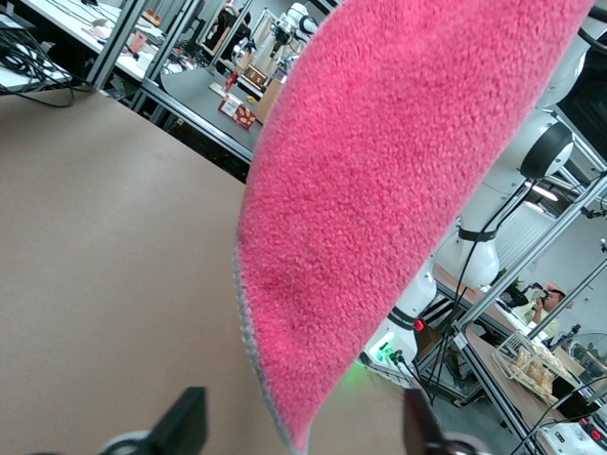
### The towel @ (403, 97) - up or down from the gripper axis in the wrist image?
Up.

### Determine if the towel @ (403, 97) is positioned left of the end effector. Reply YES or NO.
NO.

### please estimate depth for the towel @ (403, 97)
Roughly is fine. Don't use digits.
Fifteen centimetres.

